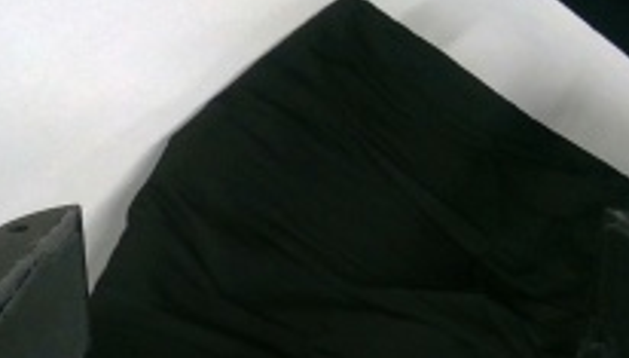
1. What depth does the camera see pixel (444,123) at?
It's about 27.3 cm away.
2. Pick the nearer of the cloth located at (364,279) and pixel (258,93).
The cloth located at (364,279).
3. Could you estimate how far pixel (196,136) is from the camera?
It's 19.5 cm away.
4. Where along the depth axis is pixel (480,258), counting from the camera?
Approximately 22.8 cm.
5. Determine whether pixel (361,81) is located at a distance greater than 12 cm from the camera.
Yep
